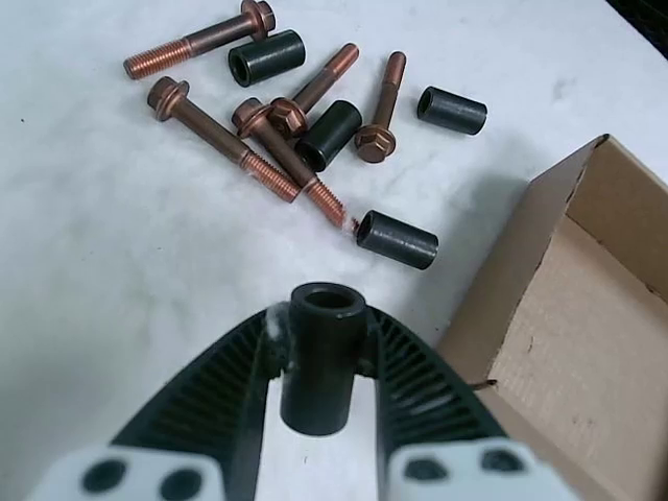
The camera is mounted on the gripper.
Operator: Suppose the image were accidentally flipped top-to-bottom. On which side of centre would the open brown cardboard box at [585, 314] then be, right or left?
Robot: Right.
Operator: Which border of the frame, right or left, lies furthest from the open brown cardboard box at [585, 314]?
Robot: Left.
